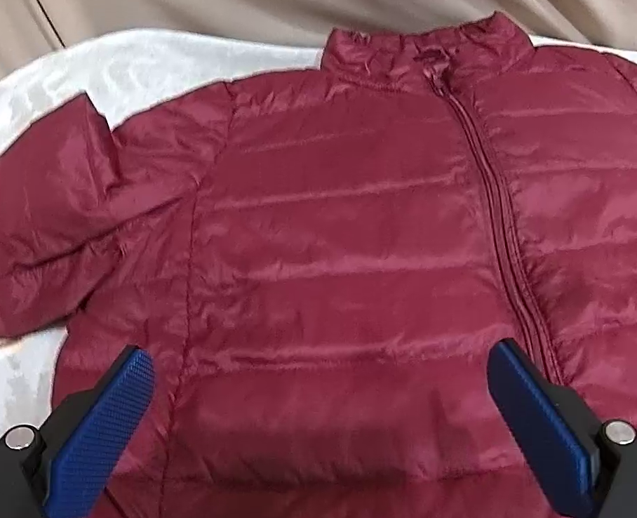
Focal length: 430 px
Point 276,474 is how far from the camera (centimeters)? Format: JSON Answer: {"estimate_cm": 14.7}
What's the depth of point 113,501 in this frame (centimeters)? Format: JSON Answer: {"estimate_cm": 13.8}
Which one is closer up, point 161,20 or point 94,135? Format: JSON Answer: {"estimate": "point 94,135"}
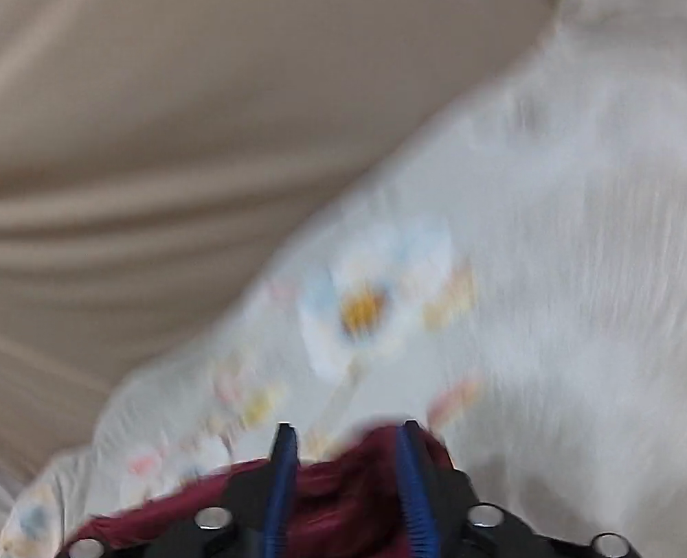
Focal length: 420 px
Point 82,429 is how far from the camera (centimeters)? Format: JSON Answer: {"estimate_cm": 72.3}
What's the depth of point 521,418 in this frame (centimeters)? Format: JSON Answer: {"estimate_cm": 20.8}
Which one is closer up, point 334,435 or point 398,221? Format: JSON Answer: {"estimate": "point 334,435"}
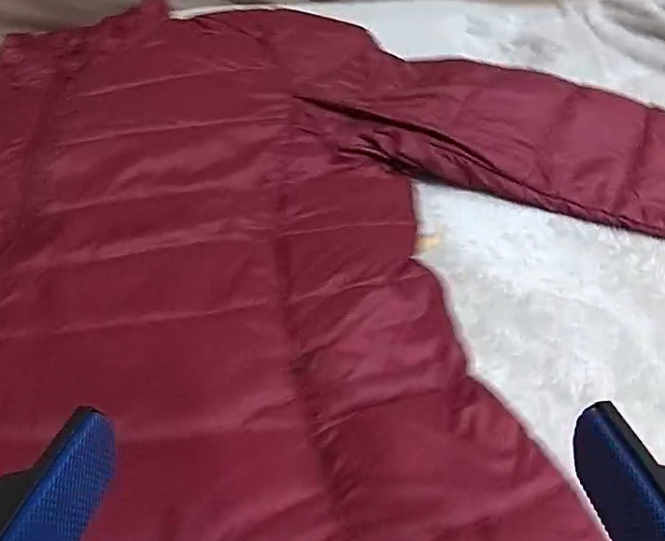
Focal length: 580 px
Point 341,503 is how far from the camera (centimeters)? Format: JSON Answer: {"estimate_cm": 17.4}
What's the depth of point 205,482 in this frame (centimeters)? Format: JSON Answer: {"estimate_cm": 17.7}
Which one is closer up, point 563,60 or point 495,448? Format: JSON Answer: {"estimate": "point 495,448"}
